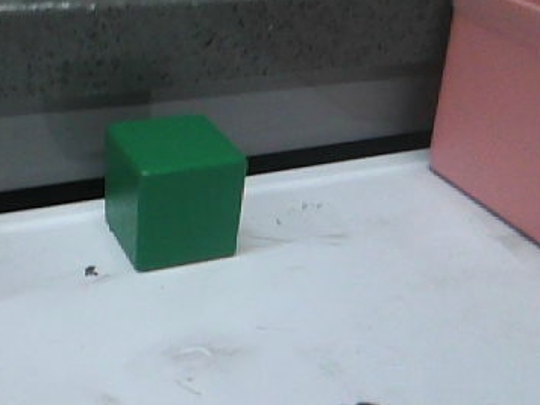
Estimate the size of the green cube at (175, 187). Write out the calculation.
True size: about 6.7 cm
Opposite edges: (168, 116), (184, 263)
Apparent size = sqrt((184 - 168)^2 + (263 - 116)^2) = 148 px
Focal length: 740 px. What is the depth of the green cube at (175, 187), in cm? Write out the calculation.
Distance = focal length * true size / apparent size = 740 * 6.7 / 148 = 33.5 cm
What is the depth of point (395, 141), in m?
0.439
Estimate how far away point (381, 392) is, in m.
0.275
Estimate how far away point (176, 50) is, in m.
0.346
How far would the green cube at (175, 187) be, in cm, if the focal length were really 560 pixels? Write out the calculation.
Distance = focal length * true size / apparent size = 560 * 6.7 / 148 = 25.4 cm
